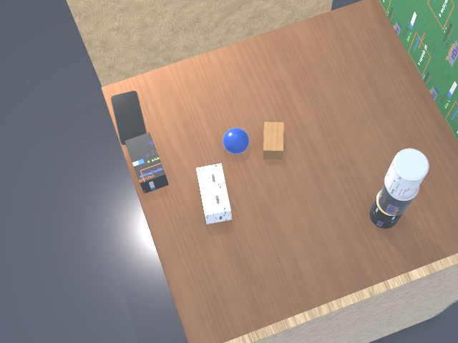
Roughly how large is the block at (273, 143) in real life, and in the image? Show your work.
Actual size ≈ 9.5 cm
Opposite edges: (273, 122), (273, 158)
Size in pixels = 158 - 122 = 36 px
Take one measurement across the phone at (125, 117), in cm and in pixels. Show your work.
Actual size ≈ 7.2 cm
Opposite edges: (116, 120), (141, 114)
Size in pixels = √((141 - 116)² + (120 - 114)²) = 26 px
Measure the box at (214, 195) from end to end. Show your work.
Actual size ≈ 14.2 cm
Opposite edges: (209, 166), (219, 221)
Size in pixels = √((219 - 209)² + (221 - 166)²) = 56 px
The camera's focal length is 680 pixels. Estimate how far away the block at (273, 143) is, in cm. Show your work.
Distance from the camera = focal length × actual size / size in pixels = 680 × 9.5 / 36 = 179.4 cm
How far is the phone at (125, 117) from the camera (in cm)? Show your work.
Distance from the camera = focal length × actual size / size in pixels = 680 × 7.2 / 26 = 188.3 cm
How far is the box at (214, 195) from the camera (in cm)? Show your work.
Distance from the camera = focal length × actual size / size in pixels = 680 × 14.2 / 56 = 172.4 cm
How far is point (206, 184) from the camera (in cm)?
168.5
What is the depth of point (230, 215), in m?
1.692
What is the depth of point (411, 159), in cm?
141.6
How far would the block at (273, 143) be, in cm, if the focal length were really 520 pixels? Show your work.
Distance from the camera = focal length × actual size / size in pixels = 520 × 9.5 / 36 = 137.2 cm
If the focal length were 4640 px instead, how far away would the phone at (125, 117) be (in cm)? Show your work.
Distance from the camera = focal length × actual size / size in pixels = 4640 × 7.2 / 26 = 1284.9 cm
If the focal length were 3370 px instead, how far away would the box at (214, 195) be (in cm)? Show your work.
Distance from the camera = focal length × actual size / size in pixels = 3370 × 14.2 / 56 = 854.5 cm
